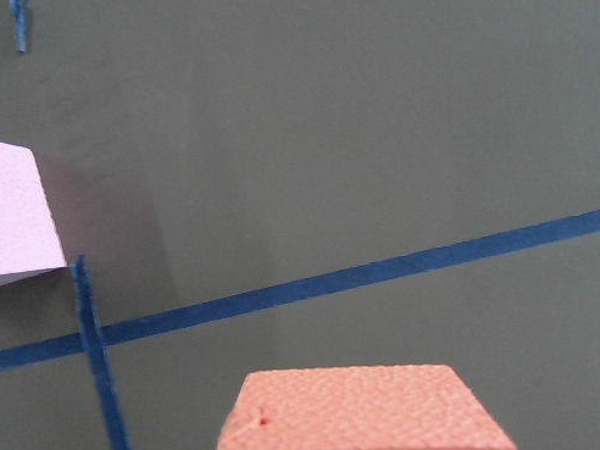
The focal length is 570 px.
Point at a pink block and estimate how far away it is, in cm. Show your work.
Pixel: (381, 434)
Edges: (221, 434), (504, 434)
Span in pixels = 504 − 221 = 283 px
Actual span ≈ 5.1 cm
Depth = focal length × actual span / span in pixels = 570 × 5.1 / 283 = 10.3 cm
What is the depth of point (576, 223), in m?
0.264
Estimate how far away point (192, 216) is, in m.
0.275
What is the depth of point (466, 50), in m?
0.271
